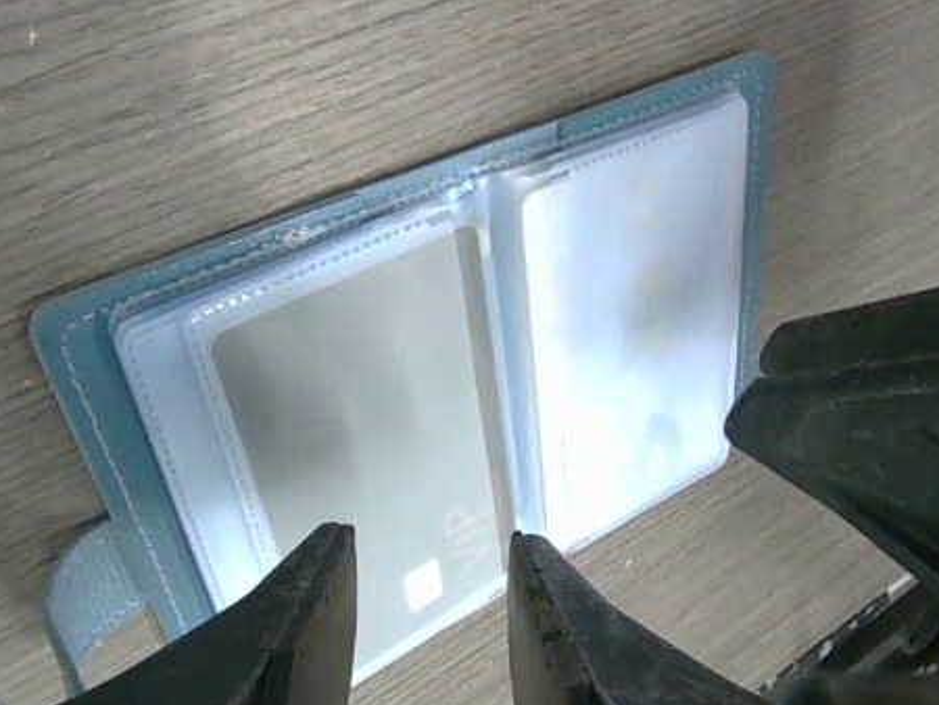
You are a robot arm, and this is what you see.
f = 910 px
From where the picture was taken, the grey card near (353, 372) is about 16 cm away.
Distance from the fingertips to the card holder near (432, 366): 4 cm.
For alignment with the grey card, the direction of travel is left.
